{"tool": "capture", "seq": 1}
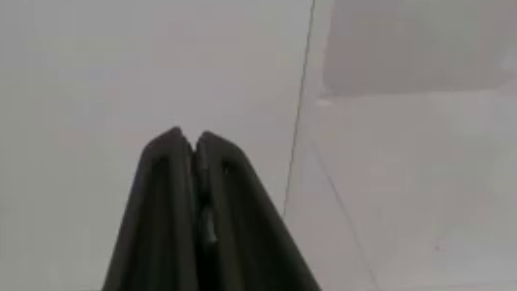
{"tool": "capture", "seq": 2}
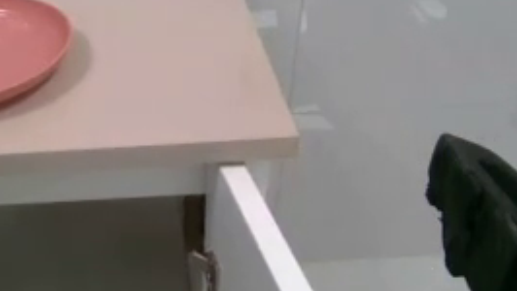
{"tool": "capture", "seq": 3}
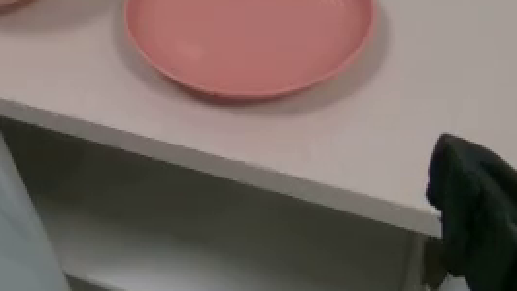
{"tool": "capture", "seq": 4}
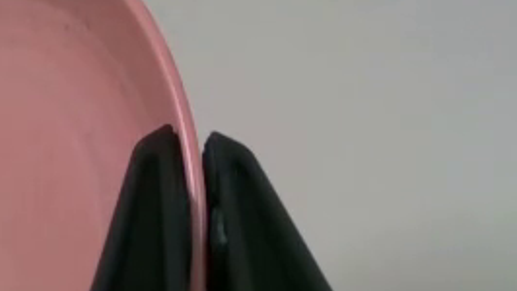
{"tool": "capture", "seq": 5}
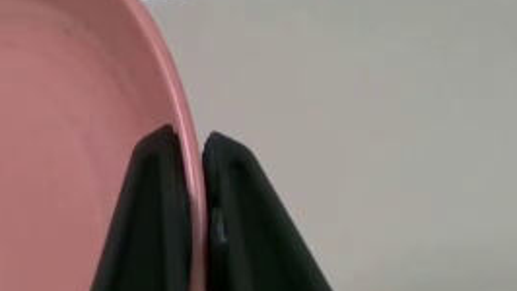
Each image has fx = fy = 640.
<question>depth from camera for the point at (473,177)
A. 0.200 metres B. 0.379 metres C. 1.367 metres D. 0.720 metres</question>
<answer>B</answer>
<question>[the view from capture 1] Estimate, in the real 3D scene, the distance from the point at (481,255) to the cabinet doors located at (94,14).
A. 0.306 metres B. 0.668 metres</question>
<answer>B</answer>
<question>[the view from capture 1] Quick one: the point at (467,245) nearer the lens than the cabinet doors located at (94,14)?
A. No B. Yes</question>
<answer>A</answer>
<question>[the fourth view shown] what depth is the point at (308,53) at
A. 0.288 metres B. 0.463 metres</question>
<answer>B</answer>
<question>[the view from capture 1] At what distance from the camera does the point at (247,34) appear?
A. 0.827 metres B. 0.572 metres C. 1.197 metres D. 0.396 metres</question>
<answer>B</answer>
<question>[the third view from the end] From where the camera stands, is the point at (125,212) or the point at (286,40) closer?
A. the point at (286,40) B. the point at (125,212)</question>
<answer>A</answer>
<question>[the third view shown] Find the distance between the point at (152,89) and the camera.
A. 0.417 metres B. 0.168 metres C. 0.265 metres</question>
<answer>A</answer>
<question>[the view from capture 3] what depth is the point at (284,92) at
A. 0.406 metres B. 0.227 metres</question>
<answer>A</answer>
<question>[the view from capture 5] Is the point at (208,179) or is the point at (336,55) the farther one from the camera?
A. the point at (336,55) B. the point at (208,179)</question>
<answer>A</answer>
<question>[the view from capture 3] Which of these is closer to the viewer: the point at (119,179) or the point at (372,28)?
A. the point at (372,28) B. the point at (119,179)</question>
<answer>A</answer>
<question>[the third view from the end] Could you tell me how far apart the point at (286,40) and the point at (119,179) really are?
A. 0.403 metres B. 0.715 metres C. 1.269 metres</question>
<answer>A</answer>
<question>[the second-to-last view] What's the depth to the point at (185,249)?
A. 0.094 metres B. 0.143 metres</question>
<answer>A</answer>
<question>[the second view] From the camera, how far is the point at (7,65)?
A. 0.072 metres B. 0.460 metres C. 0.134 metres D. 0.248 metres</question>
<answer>B</answer>
